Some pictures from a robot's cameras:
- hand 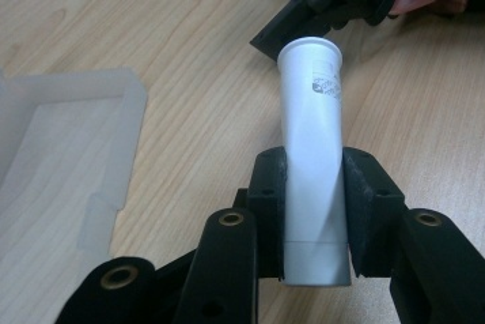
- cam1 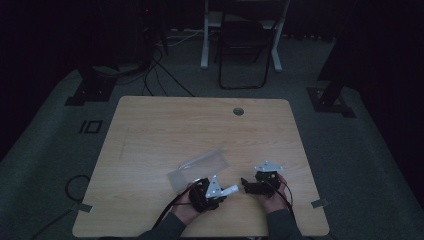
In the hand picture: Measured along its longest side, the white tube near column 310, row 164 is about 7.6 centimeters.
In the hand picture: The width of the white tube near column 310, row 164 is 1.7 centimeters.
